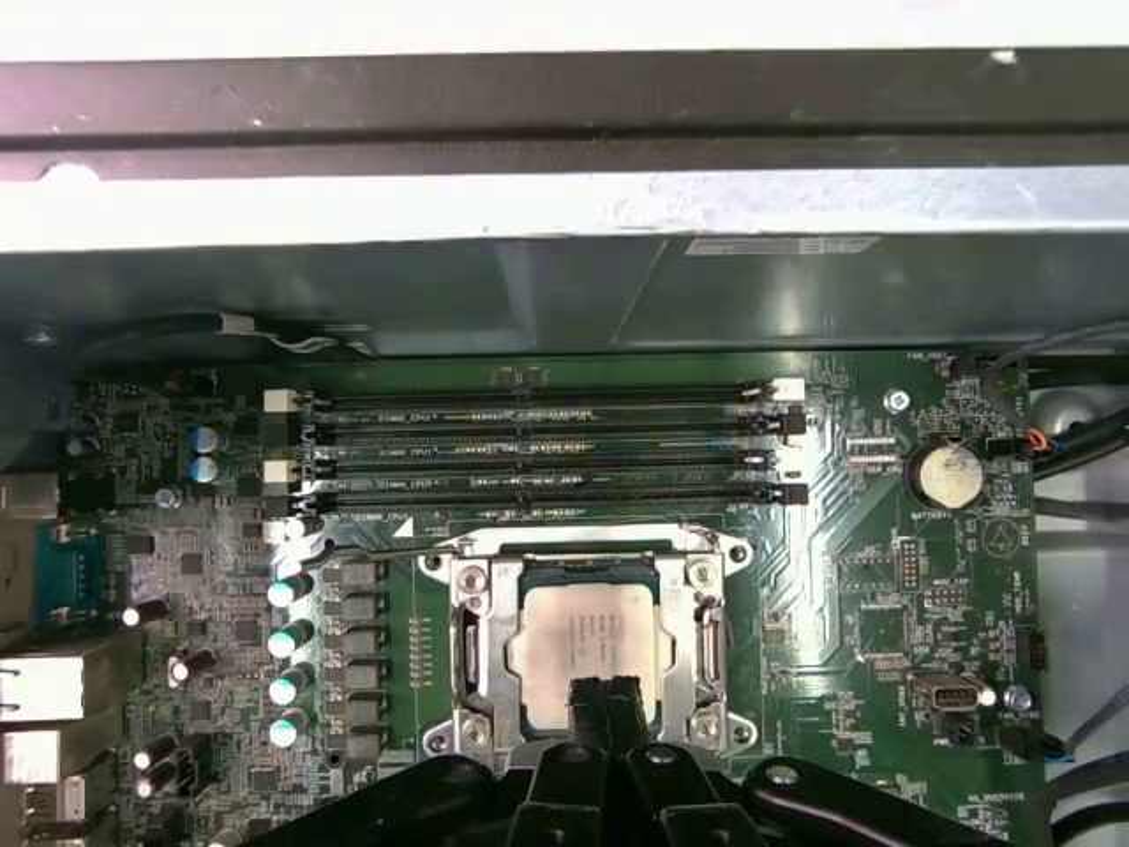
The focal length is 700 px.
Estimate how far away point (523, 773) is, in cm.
11.1
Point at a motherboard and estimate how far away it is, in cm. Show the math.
Location: (366, 565)
Edge pixels: (37, 603), (1036, 594)
Size in pixels = sqrt((1036 - 37)^2 + (603 - 594)^2) = 999 px
Physical size: about 30.8 cm
Depth = focal length * physical size / size in pixels = 700 * 30.8 / 999 = 21.6 cm
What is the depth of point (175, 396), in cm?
21.9
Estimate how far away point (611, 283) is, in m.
0.137
